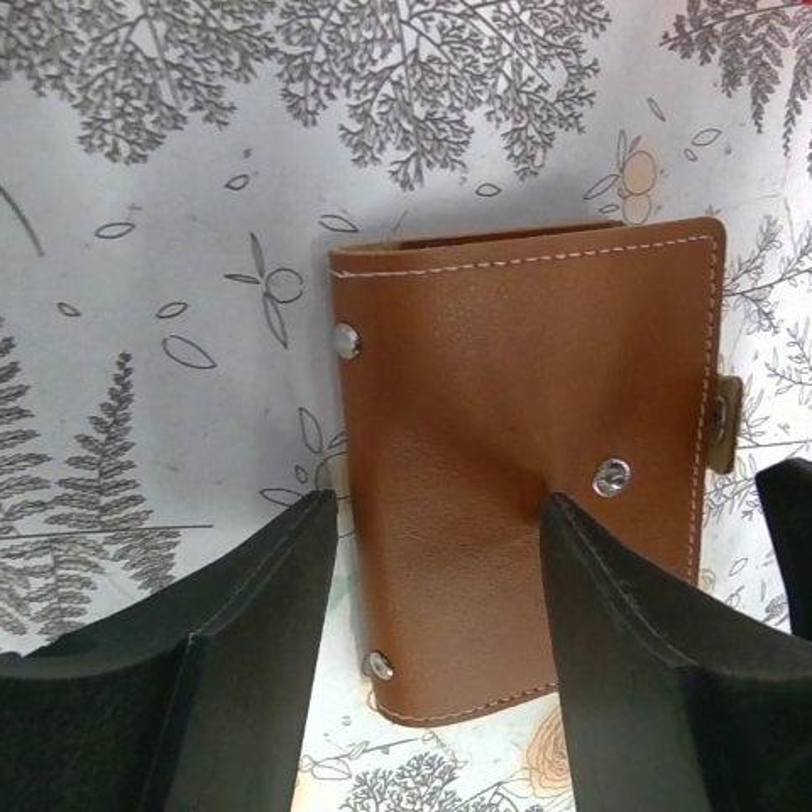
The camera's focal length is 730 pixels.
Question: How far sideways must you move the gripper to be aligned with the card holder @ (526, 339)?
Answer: 17 mm to the right, more or less.

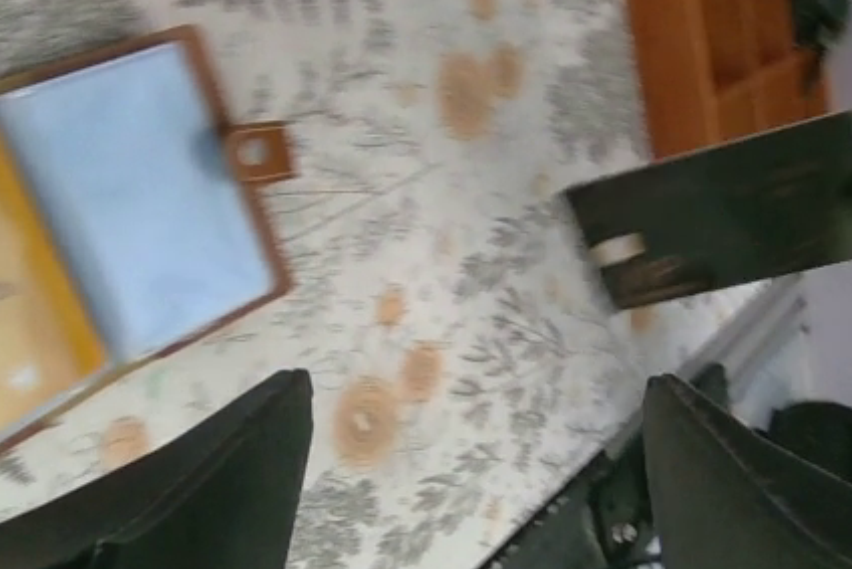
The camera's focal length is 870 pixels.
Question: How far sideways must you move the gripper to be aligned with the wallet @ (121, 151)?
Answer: 118 mm to the left, more or less.

